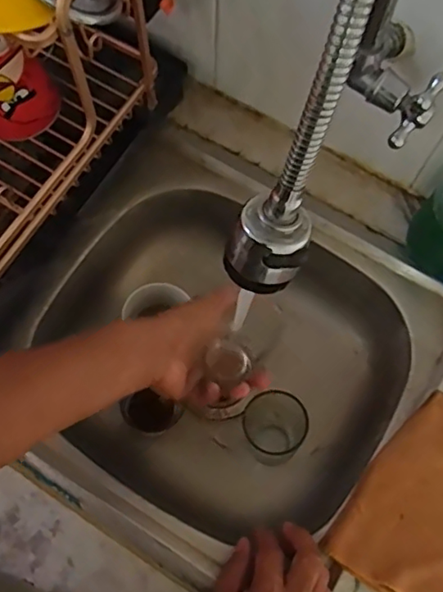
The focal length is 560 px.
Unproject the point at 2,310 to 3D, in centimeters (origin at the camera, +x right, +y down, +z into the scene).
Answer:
(-22.0, 1.6, 55.3)

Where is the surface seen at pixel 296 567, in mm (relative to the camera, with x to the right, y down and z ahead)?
(62, 226, 455)

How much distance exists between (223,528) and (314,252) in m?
0.333

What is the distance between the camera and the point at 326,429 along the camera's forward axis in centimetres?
63.6

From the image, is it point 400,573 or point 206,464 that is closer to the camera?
point 400,573

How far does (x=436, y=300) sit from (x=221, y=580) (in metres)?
0.347

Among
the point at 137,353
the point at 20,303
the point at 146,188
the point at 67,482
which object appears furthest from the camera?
the point at 146,188

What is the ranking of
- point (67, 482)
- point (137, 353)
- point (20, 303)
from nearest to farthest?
point (137, 353) → point (67, 482) → point (20, 303)

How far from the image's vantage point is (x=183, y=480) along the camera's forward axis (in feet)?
2.099

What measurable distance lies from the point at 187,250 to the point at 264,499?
304mm

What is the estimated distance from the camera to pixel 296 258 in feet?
1.122

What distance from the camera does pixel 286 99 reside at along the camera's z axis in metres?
0.627

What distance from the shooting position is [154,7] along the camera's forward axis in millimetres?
536

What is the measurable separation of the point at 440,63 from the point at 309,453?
1.339 feet

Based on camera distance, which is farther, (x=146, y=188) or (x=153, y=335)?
(x=146, y=188)

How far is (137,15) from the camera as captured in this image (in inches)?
20.00

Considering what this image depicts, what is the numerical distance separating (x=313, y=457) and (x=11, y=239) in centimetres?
39.7

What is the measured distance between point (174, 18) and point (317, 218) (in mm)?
258

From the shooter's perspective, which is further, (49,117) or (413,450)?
(49,117)

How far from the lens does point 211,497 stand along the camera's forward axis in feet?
2.077

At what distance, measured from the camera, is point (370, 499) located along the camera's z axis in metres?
0.504

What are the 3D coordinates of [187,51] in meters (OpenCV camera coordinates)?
(-0.038, -0.265, 0.631)

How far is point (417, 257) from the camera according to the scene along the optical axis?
0.599 metres
